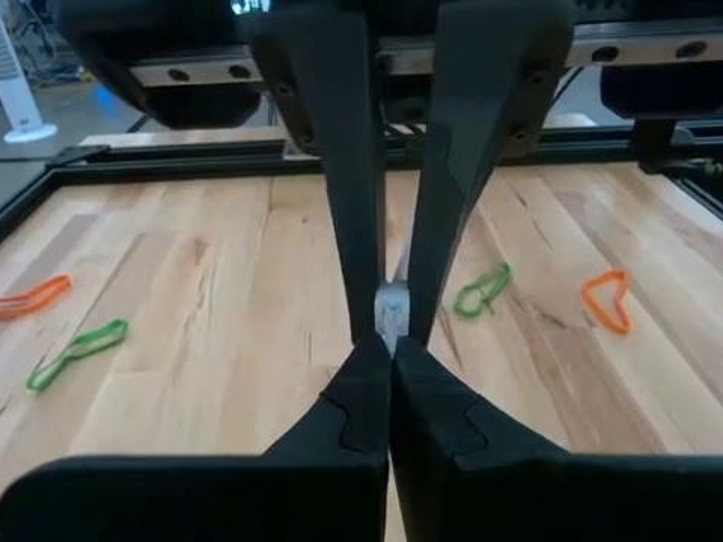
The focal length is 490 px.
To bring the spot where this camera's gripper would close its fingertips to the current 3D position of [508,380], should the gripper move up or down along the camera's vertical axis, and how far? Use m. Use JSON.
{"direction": "down", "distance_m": 0.052}

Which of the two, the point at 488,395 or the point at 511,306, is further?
the point at 511,306

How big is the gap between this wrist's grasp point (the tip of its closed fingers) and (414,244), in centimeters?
2.7

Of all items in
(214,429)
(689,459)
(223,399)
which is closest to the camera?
(689,459)

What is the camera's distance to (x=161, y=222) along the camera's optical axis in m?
0.512

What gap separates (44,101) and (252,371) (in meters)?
4.248

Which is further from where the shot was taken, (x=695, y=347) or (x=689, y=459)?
(x=695, y=347)

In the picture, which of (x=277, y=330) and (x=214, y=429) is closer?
(x=214, y=429)

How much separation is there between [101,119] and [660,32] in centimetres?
370.5

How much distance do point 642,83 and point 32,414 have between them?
36.9cm

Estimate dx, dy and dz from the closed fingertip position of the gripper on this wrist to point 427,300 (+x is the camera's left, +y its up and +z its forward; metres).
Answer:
(-0.009, 0.013, 0.002)

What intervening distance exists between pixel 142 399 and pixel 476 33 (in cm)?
30.1

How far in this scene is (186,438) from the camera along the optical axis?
291 millimetres

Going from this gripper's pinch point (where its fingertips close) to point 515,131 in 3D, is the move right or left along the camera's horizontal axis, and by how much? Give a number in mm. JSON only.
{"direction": "right", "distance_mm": 37}

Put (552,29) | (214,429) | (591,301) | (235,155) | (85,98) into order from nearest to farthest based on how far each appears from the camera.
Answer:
(552,29), (214,429), (591,301), (235,155), (85,98)

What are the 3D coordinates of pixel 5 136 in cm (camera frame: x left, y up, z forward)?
(224.9, 85.1, 297.2)

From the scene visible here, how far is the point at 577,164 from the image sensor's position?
0.607 m

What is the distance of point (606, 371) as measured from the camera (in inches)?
13.09

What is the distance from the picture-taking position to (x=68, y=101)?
3.594 m

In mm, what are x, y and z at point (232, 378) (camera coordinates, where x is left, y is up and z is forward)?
(88, -74, 331)

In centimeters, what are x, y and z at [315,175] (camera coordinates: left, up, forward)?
(5.7, 11.7, 59.8)

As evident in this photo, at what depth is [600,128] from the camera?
2.106ft

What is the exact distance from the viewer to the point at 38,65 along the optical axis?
141.22 inches

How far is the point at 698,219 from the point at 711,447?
29.6cm

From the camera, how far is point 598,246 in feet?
1.510

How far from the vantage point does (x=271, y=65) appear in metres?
0.125

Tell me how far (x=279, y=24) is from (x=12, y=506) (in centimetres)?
11.1
